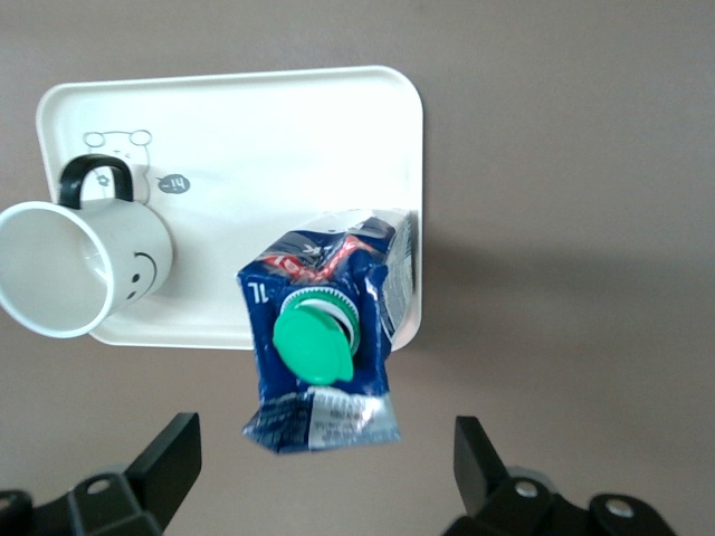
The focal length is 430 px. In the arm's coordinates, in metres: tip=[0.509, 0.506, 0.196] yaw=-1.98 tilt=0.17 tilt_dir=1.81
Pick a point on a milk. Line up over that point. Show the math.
Milk: at (317, 347)
Spot straight below the gripper: (331, 427)
Gap right in the picture ≈ -0.003 m
Gap up in the picture ≈ 0.036 m
Picture right, in the arm's axes = (cos(yaw), sin(yaw)) = (cos(-1.98), sin(-1.98)) = (-0.398, -0.917)
Picture up, in the arm's axes = (-sin(yaw), cos(yaw)) = (0.917, -0.398)
Move = gap right × picture right + gap up × picture up = -0.003 × (-0.398, -0.917) + 0.036 × (0.917, -0.398) = (0.034, -0.012) m
New position = tip + move = (0.509, 0.506) + (0.034, -0.012) = (0.543, 0.494) m
Distance to move = √(0.034² + (-0.012)²) = 0.036 m
Lined up to begin with (within 0.02 m)? 0.036 ≥ 0.02, so no
